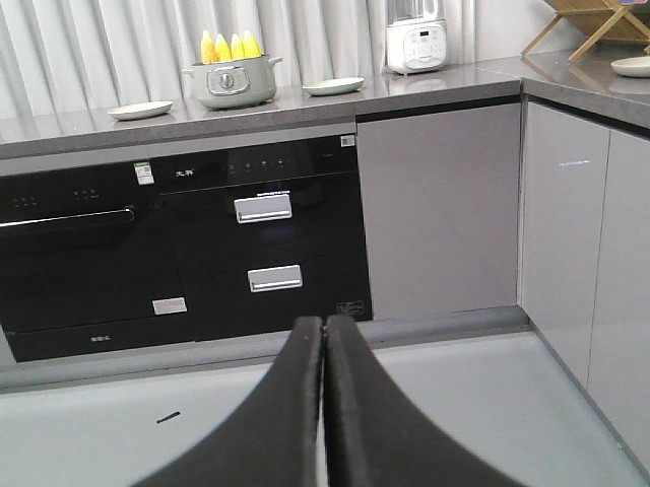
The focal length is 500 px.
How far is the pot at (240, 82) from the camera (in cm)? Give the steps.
True size ≈ 23.8 cm
Edge pixels: (194, 88), (274, 78)
Size in the image = √((274 - 194)² + (88 - 78)²) = 81 px
Depth = focal length · true size / size in the image = 500 · 23.8 / 81 = 146.9 cm
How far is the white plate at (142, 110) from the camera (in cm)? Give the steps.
True size ≈ 17.1 cm
Edge pixels: (111, 115), (169, 106)
Size in the image = √((169 - 111)² + (115 - 106)²) = 59 px
Depth = focal length · true size / size in the image = 500 · 17.1 / 59 = 144.9 cm
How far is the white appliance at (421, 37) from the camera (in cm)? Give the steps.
True size ≈ 21.2 cm
Edge pixels: (386, 37), (446, 37)
Size in the image = 446 - 386 = 60 px
Depth = focal length · true size / size in the image = 500 · 21.2 / 60 = 176.7 cm
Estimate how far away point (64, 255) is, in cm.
154.0
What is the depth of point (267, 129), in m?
1.41
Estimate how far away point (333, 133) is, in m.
1.42
